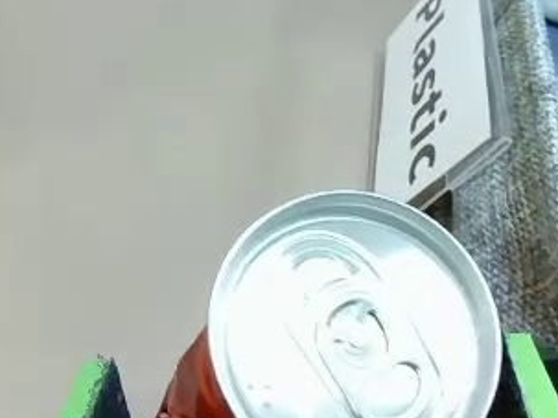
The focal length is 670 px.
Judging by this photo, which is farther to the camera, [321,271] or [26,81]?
[26,81]

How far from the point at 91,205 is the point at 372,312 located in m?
0.17

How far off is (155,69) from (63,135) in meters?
0.06

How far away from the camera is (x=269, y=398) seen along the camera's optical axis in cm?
10.4

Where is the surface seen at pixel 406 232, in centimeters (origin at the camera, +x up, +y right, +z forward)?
(-0.4, 2.3, 12.1)

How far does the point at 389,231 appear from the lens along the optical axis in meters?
0.12

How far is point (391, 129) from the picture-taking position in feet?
0.92

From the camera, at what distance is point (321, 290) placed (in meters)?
0.11

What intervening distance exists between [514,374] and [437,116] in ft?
0.45

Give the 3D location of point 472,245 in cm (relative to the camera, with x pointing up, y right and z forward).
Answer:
(-1.1, 5.8, 19.5)

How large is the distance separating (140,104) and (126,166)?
0.04 metres

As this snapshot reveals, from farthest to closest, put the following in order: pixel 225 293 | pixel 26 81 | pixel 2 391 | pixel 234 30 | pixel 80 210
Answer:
pixel 234 30 > pixel 26 81 > pixel 80 210 > pixel 2 391 > pixel 225 293

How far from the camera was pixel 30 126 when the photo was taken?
0.28 m

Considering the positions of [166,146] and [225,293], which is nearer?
[225,293]

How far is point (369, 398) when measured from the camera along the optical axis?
107 mm

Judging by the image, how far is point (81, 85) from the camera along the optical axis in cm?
29.4

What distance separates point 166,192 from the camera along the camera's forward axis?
26.6 cm

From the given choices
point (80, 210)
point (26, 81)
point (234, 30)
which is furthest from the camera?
point (234, 30)

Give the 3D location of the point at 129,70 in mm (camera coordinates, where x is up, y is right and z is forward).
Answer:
(65, -69, 303)

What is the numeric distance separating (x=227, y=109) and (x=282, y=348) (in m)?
0.20

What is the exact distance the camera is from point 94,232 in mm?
252

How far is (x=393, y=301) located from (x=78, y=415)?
6.1 cm

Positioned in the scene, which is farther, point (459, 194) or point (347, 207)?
point (459, 194)
